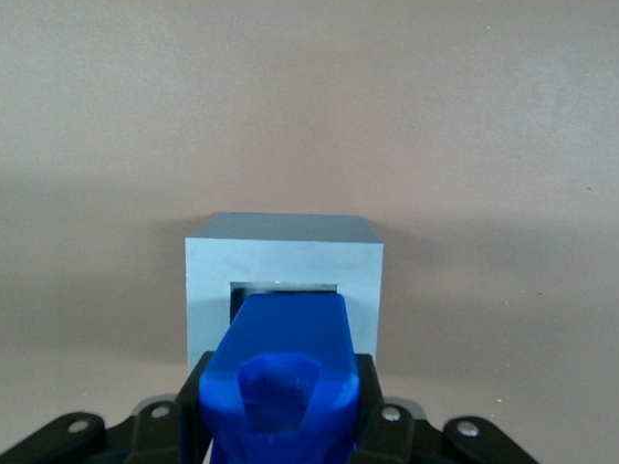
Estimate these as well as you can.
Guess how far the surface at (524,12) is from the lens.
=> roughly 25.0 cm
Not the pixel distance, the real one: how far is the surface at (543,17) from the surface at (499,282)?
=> roughly 16.9 cm
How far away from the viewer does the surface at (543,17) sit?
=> roughly 25.1 cm
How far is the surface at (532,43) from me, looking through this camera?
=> roughly 25.4 cm
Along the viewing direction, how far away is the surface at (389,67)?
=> roughly 25.5 cm
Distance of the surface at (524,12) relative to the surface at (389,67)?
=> roughly 8.9 cm
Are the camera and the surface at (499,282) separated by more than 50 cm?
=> no
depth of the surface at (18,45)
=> roughly 24.9 cm
